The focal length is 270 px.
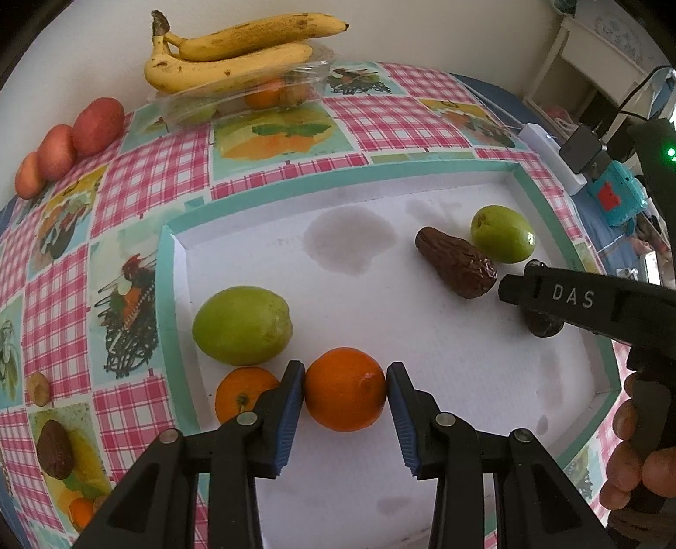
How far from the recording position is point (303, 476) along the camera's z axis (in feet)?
0.361

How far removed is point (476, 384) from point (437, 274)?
75 millimetres

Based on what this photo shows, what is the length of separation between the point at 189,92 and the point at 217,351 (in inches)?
8.60

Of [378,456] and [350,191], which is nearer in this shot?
[378,456]

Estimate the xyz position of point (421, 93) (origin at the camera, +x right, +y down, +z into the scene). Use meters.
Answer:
(0.112, -0.253, 0.296)

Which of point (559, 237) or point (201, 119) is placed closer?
point (559, 237)

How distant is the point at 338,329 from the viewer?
14.7cm

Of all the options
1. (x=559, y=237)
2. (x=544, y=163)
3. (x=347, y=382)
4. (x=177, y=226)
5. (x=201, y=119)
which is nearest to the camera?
(x=347, y=382)

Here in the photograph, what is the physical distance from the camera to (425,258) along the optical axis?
0.171 meters

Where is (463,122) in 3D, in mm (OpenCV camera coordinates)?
(148, -188, 262)

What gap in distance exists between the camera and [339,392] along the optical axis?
0.322 ft

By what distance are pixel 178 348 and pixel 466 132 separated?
32.5 cm

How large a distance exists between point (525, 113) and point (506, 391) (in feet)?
1.682

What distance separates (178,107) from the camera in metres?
0.181

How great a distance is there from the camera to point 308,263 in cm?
16.2

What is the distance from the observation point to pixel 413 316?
15.3 centimetres

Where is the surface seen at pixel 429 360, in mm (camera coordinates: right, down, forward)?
(53, 49, 143)

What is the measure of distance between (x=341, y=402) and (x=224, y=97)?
0.259m

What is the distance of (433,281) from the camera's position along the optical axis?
16.4cm

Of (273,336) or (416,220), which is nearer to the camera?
(273,336)

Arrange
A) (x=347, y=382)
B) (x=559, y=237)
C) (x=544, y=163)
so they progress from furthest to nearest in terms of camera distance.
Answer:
(x=544, y=163) → (x=559, y=237) → (x=347, y=382)

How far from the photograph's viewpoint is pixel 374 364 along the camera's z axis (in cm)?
10.9

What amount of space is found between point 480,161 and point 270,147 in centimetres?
17.4
